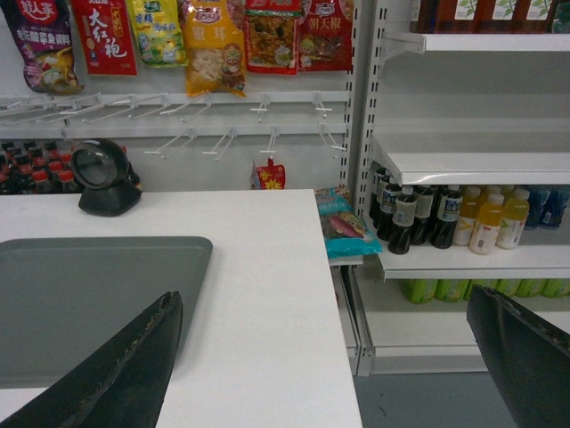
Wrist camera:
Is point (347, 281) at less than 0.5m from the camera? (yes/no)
No.
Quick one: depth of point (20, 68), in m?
About 0.98m.
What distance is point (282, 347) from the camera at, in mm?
About 397mm.
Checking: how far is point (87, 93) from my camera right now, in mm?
About 1022mm.
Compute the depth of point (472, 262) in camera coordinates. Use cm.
About 101cm.
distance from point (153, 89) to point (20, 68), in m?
About 0.35m.
